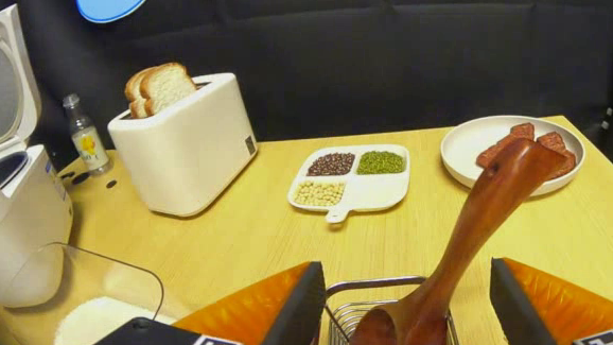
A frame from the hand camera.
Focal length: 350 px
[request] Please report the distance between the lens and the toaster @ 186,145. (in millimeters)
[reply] Roughly 441 mm from the viewpoint.
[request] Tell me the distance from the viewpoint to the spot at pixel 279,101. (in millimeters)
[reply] Close to 696 mm.
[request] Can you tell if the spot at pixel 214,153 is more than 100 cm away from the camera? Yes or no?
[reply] no
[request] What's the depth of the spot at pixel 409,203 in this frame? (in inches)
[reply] Estimated at 15.2 in.
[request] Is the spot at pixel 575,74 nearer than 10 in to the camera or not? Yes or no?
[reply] no
